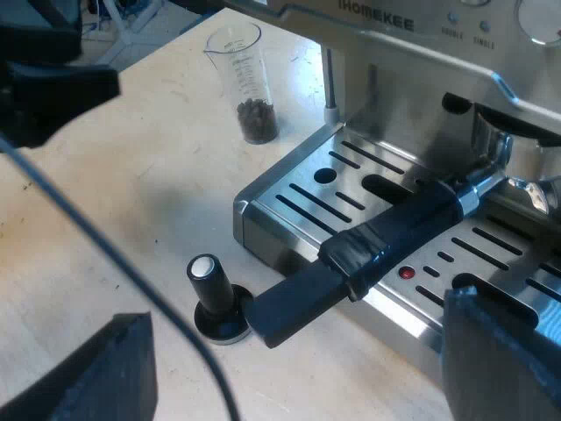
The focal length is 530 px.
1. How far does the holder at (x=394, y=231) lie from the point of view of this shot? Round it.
26 cm
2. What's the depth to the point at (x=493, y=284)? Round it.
35 cm
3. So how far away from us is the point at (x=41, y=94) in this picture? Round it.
34 cm
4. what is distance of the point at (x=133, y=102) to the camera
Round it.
66 cm
